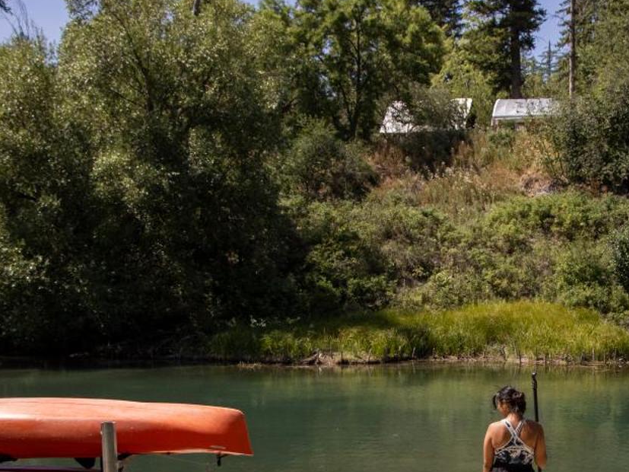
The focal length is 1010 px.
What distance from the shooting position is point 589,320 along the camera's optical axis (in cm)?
2790

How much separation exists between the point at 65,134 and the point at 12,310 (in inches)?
195

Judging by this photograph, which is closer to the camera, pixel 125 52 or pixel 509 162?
pixel 125 52

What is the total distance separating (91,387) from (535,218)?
1652 centimetres

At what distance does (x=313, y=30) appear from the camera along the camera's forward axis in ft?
135

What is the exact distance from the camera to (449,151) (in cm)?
4003

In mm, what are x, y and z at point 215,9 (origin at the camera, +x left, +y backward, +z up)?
(2734, -30770, 6488)

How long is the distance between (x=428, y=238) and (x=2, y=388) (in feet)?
48.7

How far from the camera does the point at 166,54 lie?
2942 cm

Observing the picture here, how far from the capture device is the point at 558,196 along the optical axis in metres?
34.3

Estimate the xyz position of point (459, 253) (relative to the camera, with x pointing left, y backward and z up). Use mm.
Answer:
(-4642, -32046, -532)

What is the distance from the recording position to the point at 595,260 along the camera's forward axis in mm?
29909

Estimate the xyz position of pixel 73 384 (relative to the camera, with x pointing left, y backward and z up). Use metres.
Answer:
(5.30, -23.40, -3.36)

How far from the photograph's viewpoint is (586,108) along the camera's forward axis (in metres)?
35.6

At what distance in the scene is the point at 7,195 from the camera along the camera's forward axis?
2937 centimetres

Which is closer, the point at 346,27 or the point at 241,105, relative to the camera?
the point at 241,105

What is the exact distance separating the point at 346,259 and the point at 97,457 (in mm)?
26108

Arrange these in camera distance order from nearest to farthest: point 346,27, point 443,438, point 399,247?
point 443,438 → point 399,247 → point 346,27

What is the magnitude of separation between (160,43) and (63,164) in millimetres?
4277

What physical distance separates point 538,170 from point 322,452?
23.7 metres

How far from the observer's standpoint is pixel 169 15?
30.1 m

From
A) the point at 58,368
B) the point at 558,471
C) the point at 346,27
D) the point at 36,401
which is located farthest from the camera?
the point at 346,27

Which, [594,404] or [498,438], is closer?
[498,438]
